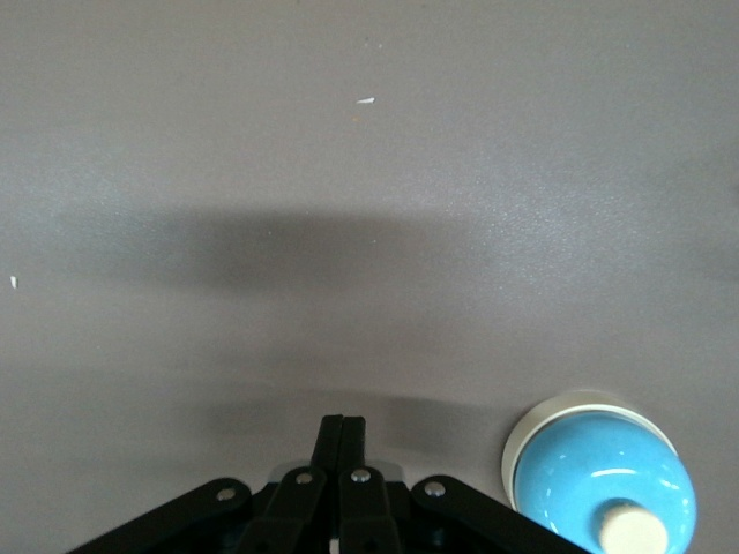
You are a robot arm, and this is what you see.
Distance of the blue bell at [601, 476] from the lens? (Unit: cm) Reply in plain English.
The distance from the camera to the blue bell at [601, 476] is 15.1 centimeters.

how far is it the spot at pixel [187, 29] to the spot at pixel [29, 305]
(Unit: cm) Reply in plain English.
distance from the spot at pixel [187, 29] to the spot at pixel [29, 305] is roughly 13.2 centimeters

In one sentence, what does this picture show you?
It shows a mostly bare grey surface with a shiny blue, bell-like object with a cream rim and knob near my black gripper.

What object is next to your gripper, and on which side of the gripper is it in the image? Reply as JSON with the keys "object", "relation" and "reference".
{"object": "blue dome with cream base and knob", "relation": "to the right of", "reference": "black gripper"}

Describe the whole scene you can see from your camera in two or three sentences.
A plain grey surface fills most of the view, with soft shadows and a couple of tiny white specks on it. A glossy blue dome with a cream base and a cream knob, resembling a call bell, is at the lower right. The black fingers of my gripper are at the bottom edge, with their tips together.

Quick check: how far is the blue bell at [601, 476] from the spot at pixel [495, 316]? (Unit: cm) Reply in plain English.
The Euclidean distance from the blue bell at [601, 476] to the spot at pixel [495, 316] measures 6.5 centimeters.

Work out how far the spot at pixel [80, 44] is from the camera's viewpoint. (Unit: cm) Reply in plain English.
The distance between the lens and the spot at pixel [80, 44] is 17.7 centimeters.

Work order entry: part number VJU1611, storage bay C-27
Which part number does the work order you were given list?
The part number listed is VJU1611.

